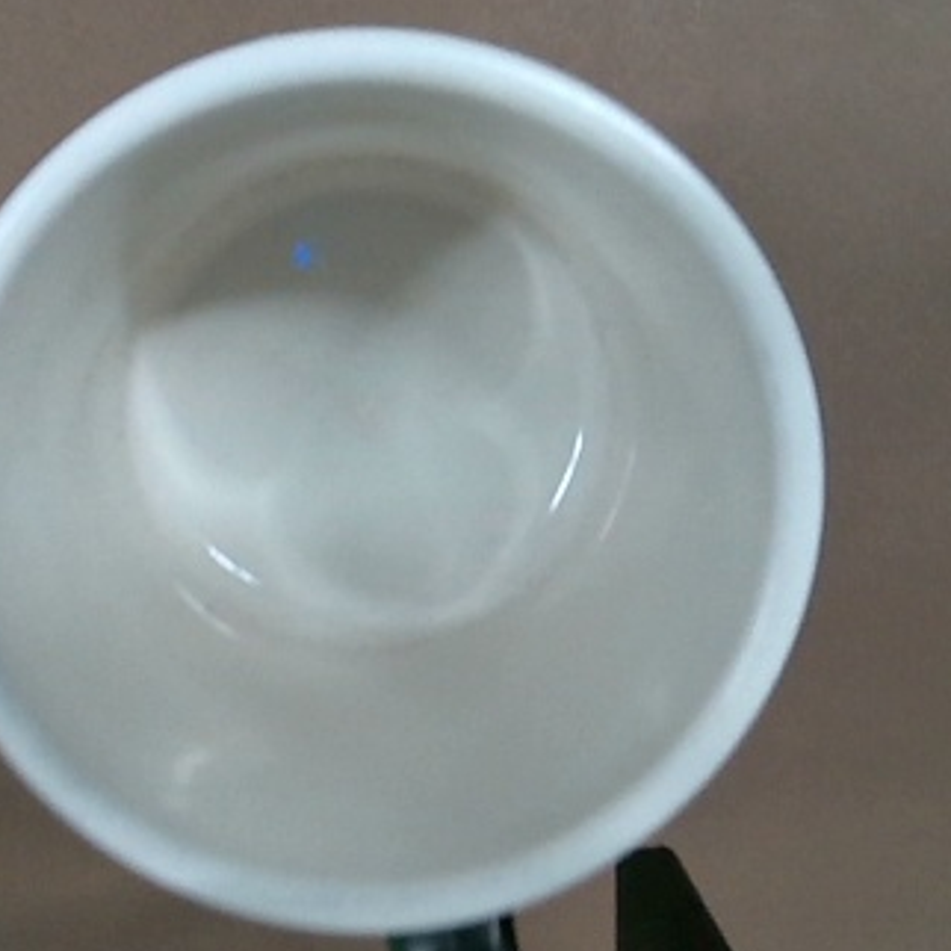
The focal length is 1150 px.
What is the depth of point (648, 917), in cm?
13.2
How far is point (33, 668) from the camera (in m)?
0.138
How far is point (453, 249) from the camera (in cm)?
18.9
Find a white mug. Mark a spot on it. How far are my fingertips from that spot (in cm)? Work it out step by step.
Where the fingertips would meet: pixel (288, 869), depth ≈ 16.4 cm
White mug: pixel (367, 441), depth ≈ 19.5 cm
Ahead = object depth − fingertip depth = 19.5 − 16.4 = 3.1 cm
Right of the fingertips ≈ 1.1 cm
Down from the fingertips ≈ -6.2 cm
Straight-line distance = √(ahead² + right² + down²) = √(3.1² + 1.1² + (-6.2)²) = 7.0 cm
